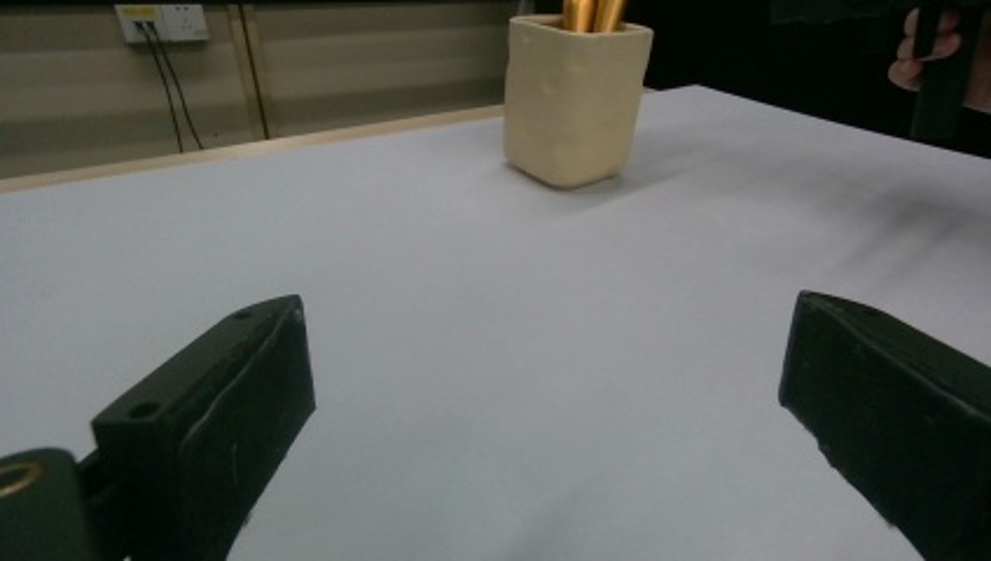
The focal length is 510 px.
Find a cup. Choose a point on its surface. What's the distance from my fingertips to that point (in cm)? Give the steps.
Where the fingertips would meet: pixel (539, 314), depth ≈ 11.4 cm
Cup: pixel (576, 71), depth ≈ 32.8 cm
Forward = object depth - fingertip depth = 32.8 - 11.4 = 21.4 cm
Right of the fingertips ≈ 4.2 cm
Down from the fingertips ≈ -14.4 cm
Distance = √(forward² + right² + down²) = √(21.4² + 4.2² + (-14.4)²) = 26.1 cm
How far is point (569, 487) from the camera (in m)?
0.176
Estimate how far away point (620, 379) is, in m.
0.221
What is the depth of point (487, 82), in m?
1.847
